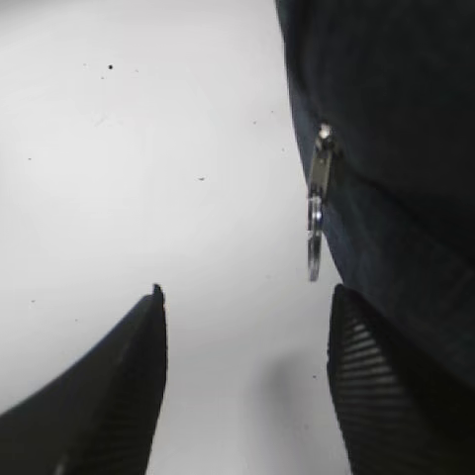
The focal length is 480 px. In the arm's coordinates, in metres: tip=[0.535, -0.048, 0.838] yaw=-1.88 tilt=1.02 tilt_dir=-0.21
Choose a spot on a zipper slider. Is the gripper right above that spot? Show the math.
Zipper slider: at (325, 150)
Where the gripper would land: (273, 390)
Offset right in the picture ≈ 0.023 m
Offset up in the picture ≈ 0.030 m
Picture right, in the arm's axes = (cos(yaw), sin(yaw)) = (cos(-1.88), sin(-1.88)) = (-0.304, -0.953)
Picture up, in the arm's axes = (-sin(yaw), cos(yaw)) = (0.953, -0.304)
Move = offset right × picture right + offset up × picture up = 0.023 × (-0.304, -0.953) + 0.030 × (0.953, -0.304) = (0.022, -0.031) m
Goal = tip + move = (0.535, -0.048) + (0.022, -0.031) = (0.557, -0.079) m
Distance to move = √(0.022² + (-0.031)²) = 0.038 m
Lined up (within 0.02 m)? 0.038 ≥ 0.02, so no
